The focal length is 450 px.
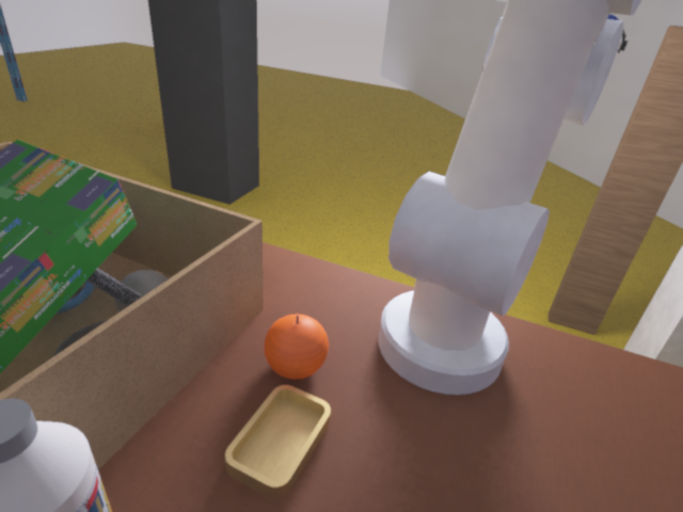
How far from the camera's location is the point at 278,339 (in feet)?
1.39

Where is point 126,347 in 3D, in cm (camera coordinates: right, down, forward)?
(-16.4, 7.0, 34.3)

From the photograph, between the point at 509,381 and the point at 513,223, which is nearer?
the point at 513,223

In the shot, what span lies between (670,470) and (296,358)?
34.6 cm

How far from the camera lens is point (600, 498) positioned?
0.37 meters

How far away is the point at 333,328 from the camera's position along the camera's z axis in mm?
519

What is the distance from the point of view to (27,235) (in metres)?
0.34

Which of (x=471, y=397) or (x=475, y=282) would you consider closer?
(x=475, y=282)

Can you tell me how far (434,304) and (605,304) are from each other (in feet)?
4.21

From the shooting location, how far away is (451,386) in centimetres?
43.9

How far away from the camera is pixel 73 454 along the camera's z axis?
250mm

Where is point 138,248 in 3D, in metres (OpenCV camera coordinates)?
(-0.261, -0.010, 0.577)

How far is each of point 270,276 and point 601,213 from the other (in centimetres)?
114.8

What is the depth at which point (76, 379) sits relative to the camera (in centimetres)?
30.8

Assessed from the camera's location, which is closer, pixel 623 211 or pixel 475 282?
pixel 475 282

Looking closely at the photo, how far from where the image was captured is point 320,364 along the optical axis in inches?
17.10

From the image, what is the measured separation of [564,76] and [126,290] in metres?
0.42
